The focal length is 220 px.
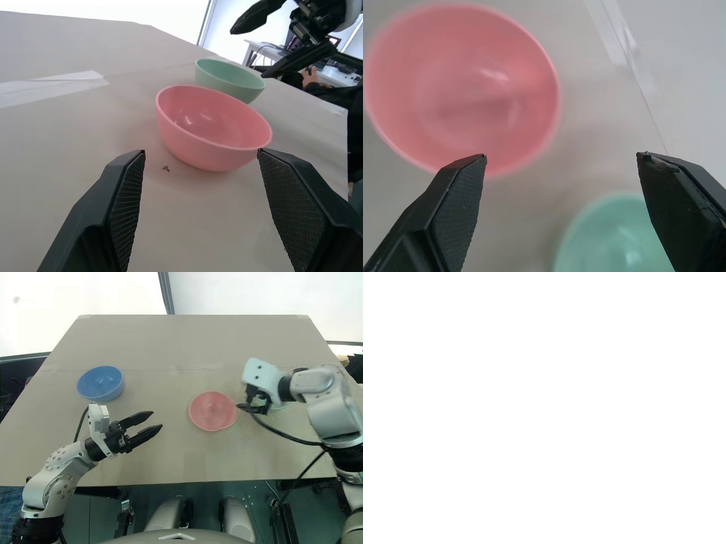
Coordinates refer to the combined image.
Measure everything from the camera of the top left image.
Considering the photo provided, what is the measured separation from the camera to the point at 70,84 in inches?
14.36

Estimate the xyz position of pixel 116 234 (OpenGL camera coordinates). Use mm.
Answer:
(-19, -28, -64)

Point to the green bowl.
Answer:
[228,80]

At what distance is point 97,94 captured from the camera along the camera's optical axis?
0.358 meters

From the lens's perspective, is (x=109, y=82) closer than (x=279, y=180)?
No

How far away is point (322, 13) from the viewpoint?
256mm

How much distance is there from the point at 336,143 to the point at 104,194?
51.4cm

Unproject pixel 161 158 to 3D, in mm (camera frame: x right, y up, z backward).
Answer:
(-24, -25, -262)

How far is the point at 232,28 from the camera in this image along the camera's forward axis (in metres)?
0.297

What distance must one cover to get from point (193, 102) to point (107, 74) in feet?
0.682

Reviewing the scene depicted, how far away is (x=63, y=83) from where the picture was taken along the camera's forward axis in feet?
1.186

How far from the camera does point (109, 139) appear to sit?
0.887 feet

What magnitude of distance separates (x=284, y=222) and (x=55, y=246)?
0.236 feet

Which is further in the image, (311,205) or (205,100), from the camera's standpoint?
(205,100)

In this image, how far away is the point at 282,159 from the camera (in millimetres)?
82

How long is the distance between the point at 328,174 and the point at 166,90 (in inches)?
10.96

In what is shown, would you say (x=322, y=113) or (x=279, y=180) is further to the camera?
(x=322, y=113)

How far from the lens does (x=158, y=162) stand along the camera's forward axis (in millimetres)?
255
